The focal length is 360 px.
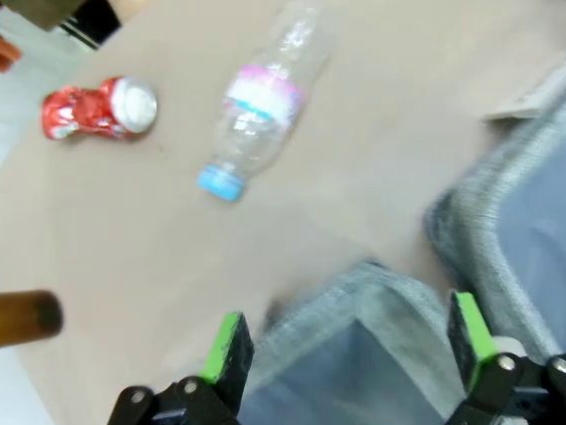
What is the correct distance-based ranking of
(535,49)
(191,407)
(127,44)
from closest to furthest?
(191,407) → (535,49) → (127,44)

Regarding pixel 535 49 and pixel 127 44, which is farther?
pixel 127 44

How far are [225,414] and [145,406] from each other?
0.024 metres

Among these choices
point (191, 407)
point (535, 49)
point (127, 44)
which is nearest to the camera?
point (191, 407)

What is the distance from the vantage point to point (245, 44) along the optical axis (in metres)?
0.315

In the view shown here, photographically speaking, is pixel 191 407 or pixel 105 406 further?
pixel 105 406

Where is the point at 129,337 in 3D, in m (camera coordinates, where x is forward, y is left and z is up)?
(0.270, 0.126, -0.102)

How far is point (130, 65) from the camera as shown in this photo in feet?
1.016

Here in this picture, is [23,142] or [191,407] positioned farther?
[23,142]

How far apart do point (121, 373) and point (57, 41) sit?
1.263m

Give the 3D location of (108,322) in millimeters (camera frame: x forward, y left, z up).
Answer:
(272, 146, -92)

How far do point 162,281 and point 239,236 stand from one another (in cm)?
7.3

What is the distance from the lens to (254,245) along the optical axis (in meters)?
0.286

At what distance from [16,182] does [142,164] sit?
14.0 centimetres

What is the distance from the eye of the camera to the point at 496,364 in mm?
82

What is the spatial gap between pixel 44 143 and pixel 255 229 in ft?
0.734

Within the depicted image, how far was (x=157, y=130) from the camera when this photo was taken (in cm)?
29.9

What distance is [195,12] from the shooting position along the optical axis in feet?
1.057

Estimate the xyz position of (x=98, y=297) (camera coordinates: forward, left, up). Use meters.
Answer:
(0.275, 0.156, -0.072)

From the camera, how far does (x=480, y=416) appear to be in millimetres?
66

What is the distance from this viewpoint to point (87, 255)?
281 mm

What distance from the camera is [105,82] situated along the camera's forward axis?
280mm

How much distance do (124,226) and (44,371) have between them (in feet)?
0.526
